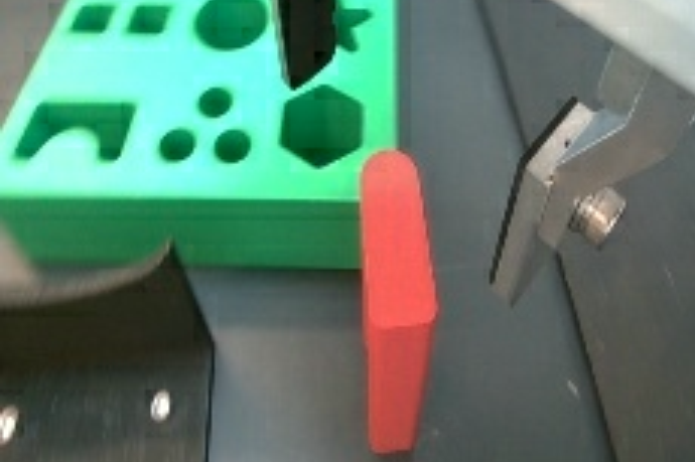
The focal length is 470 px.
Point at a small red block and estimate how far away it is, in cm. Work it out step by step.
Pixel: (400, 282)
Opposite edges: (363, 302), (435, 300)
Apparent size = sqrt((435 - 363)^2 + (302 - 300)^2) = 72 px
Real size ≈ 2.6 cm
Distance = focal length * real size / apparent size = 470 * 2.6 / 72 = 17.0 cm
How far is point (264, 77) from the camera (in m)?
0.295
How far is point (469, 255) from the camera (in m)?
0.299
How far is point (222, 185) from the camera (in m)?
0.255
